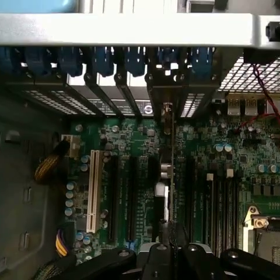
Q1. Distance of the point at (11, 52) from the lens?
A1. 14 cm

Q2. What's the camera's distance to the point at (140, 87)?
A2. 16 cm

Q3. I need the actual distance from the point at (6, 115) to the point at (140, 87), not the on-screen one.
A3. 10 cm

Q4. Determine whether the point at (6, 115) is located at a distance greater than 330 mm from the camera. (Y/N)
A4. N

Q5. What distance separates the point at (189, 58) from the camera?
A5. 14 cm

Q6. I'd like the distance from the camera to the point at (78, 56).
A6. 14 cm

